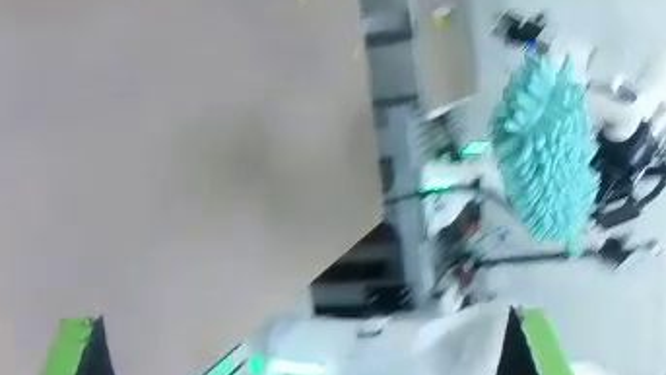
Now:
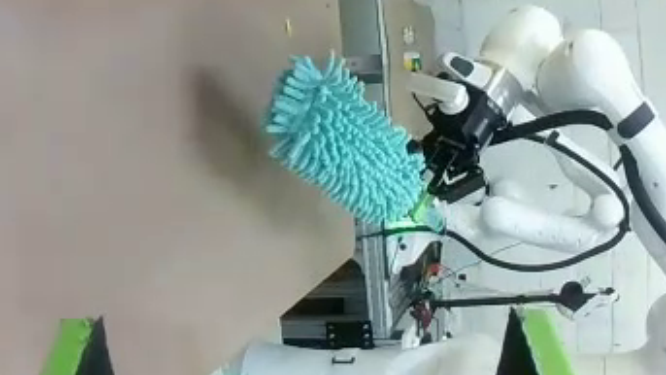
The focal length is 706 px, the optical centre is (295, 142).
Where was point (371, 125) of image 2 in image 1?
moved
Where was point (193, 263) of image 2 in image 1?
[198, 247]
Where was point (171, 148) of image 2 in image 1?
[168, 131]
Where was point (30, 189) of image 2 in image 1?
[9, 189]
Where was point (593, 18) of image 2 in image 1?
out of view
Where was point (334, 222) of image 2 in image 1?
[358, 190]
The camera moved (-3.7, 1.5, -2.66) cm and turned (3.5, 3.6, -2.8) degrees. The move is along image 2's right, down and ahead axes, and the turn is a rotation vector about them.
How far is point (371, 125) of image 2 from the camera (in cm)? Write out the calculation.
Match in image 1: it moved, so can't triangulate
Depth ≈ 70.4 cm
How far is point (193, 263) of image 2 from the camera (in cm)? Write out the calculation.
Match in image 1: (198, 247)
Lens distortion: small
With the camera's turn undone = (198, 247) rotated by (-3.5, -3.6, 2.8) degrees = (145, 287)
Shift in x = 145 - 193 = -48 px
Pixels from centre = 145 - 295 = -150 px
Depth = (focal length · move right - pixels from centre · move ahead) / shift = (706 · (-3.7) - (-150) · (-2.66)) / (-48) = (-2612.2 - 399) / (-48) = -3011.2 / (-48) = 62.7 cm
